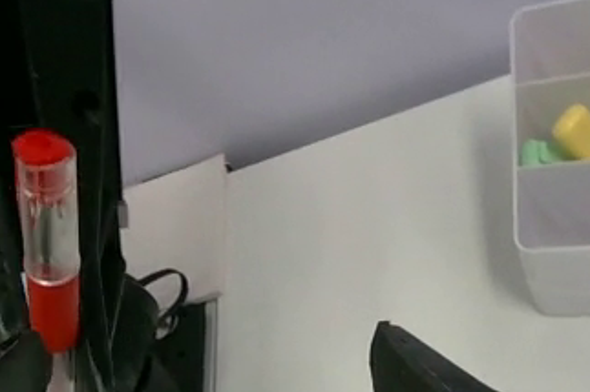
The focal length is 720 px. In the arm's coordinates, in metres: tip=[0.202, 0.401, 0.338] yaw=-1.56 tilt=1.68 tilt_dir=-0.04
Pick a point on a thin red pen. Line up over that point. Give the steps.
Thin red pen: at (46, 245)
Spot straight below the gripper: below the picture
Offset right in the picture ~ -0.018 m
Offset up in the picture ~ 0.004 m
Picture right, in the arm's axes = (cos(yaw), sin(yaw)) = (cos(-1.56), sin(-1.56)) = (0.011, -1.000)
Picture up, in the arm's axes = (-sin(yaw), cos(yaw)) = (1.000, 0.011)
Move = offset right * picture right + offset up * picture up = -0.018 * (0.011, -1.000) + 0.004 * (1.000, 0.011) = (0.004, 0.018) m
Target = tip + move = (0.202, 0.401) + (0.004, 0.018) = (0.206, 0.419) m
Length of the move = sqrt(0.004**2 + 0.018**2) = 0.018 m
Lined up to begin with (within 0.02 m)? 0.018 < 0.02, so yes
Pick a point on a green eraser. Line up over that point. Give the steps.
Green eraser: at (537, 152)
Spot straight below the gripper: below the picture
Offset right in the picture ~ 0.122 m
Offset up in the picture ~ 0.263 m
Picture right, in the arm's axes = (cos(yaw), sin(yaw)) = (cos(-1.56), sin(-1.56)) = (0.011, -1.000)
Picture up, in the arm's axes = (-sin(yaw), cos(yaw)) = (1.000, 0.011)
Move = offset right * picture right + offset up * picture up = 0.122 * (0.011, -1.000) + 0.263 * (1.000, 0.011) = (0.264, -0.119) m
Target = tip + move = (0.202, 0.401) + (0.264, -0.119) = (0.466, 0.282) m
Length of the move = sqrt(0.264**2 + (-0.119)**2) = 0.290 m
Lined up to begin with (within 0.02 m)? 0.290 >= 0.02, so no
